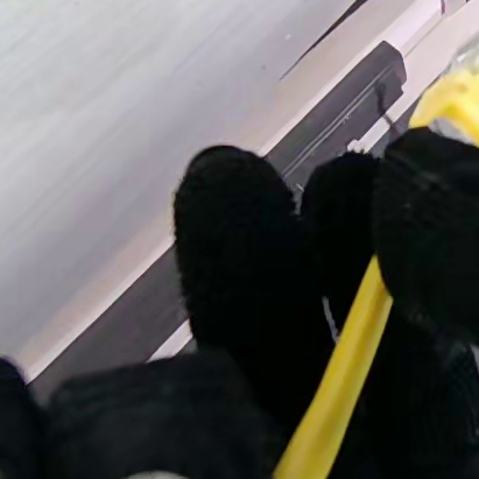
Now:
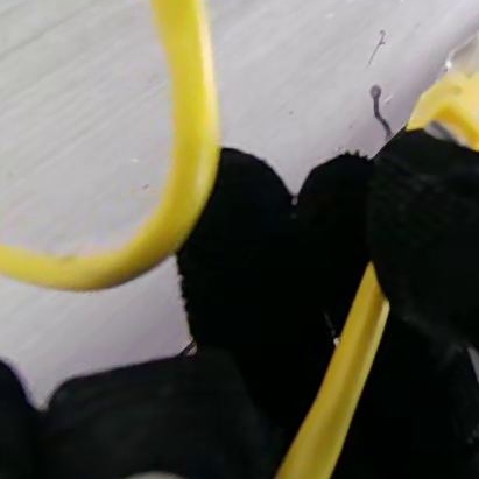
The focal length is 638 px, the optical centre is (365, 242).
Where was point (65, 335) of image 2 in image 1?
[36, 166]
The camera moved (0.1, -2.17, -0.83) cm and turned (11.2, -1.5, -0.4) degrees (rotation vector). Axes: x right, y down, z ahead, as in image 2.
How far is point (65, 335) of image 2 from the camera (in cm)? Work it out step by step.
Match in image 1: (36, 166)
Lens distortion: small
With the camera's turn undone = (36, 166) rotated by (-11.2, 1.5, 0.4) degrees = (58, 289)
Disparity in y = 289 − 335 = -46 px
Pixels from centre = 289 − 242 = 47 px
Depth = (focal length × move down − pixels from centre × move ahead) ÷ disparity = (638 × (-2.17) − 47 × (-0.83)) ÷ (-46) = (-1384.46 − (-39.01)) ÷ (-46) = -1345.45 ÷ (-46) = 29.2 cm
